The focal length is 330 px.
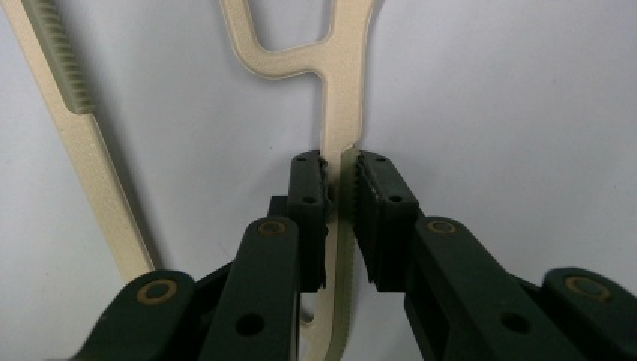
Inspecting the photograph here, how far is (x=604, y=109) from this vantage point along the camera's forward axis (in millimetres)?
103

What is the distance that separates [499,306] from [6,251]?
0.16 meters

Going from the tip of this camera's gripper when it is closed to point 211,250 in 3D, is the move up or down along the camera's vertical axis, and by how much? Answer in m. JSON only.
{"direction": "down", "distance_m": 0.023}

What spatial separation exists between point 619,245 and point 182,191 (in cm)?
16.0

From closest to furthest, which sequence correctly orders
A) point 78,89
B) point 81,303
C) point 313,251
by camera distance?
point 313,251 → point 78,89 → point 81,303

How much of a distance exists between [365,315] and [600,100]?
0.343 ft

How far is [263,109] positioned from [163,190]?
1.80 inches

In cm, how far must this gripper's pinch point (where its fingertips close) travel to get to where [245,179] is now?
3.5

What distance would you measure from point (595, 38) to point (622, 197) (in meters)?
0.06

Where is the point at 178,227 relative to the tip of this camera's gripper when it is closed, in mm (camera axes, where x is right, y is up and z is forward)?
(-60, -15, 5)

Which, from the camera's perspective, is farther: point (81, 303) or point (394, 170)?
point (81, 303)

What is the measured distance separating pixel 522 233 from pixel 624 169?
0.04 metres

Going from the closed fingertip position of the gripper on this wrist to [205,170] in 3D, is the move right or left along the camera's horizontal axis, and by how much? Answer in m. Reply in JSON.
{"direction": "left", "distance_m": 0.049}

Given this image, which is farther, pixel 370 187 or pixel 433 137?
pixel 433 137

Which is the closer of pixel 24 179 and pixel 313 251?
pixel 313 251

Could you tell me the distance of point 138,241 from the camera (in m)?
0.10

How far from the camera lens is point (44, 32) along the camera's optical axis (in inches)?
3.37

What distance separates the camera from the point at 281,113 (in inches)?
4.22

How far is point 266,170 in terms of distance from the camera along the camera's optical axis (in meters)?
0.11

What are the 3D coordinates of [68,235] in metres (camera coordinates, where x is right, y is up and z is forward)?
(-0.092, -0.020, 0.119)

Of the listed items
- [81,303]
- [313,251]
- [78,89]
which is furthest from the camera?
[81,303]

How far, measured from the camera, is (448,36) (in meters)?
0.10

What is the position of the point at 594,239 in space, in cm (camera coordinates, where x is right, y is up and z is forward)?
(10.0, -2.2, 11.8)

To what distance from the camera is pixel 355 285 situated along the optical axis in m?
0.11

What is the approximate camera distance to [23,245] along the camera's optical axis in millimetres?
120

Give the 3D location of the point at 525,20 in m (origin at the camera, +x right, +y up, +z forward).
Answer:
(0.062, 0.048, 0.097)

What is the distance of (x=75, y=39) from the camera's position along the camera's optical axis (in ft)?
0.30
